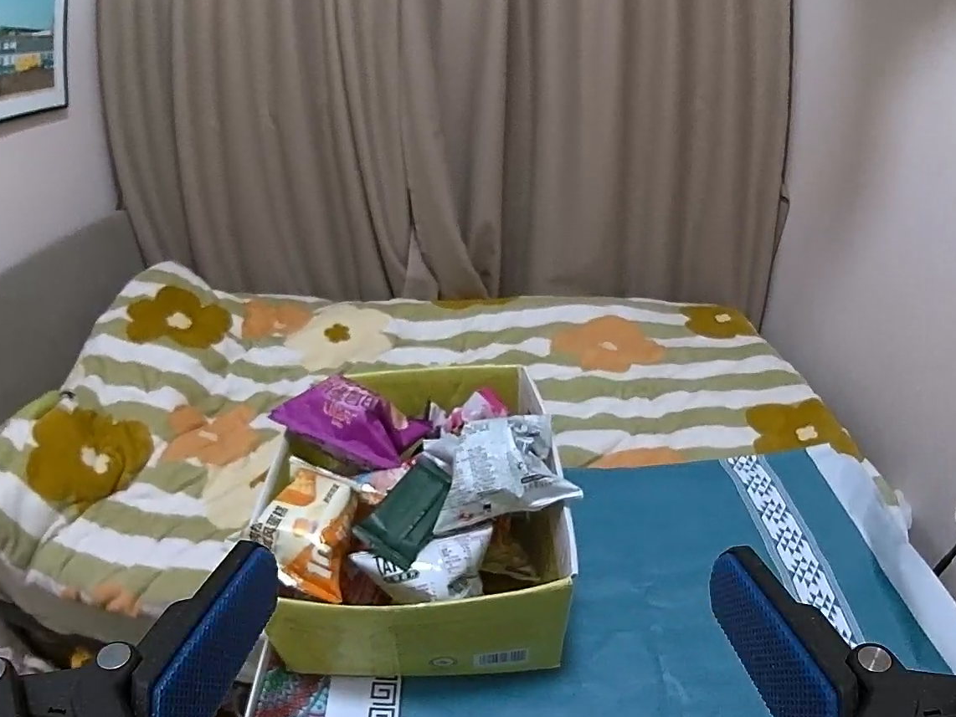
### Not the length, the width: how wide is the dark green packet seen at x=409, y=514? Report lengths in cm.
5 cm.

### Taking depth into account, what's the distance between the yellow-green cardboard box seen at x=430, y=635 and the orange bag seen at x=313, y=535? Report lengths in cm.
12 cm.

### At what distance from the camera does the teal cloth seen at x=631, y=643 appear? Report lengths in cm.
43 cm.

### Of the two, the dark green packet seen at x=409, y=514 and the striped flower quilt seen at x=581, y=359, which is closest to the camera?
The dark green packet.

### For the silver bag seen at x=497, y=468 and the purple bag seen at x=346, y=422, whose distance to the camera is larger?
The purple bag.

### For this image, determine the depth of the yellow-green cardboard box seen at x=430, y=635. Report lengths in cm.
37 cm.

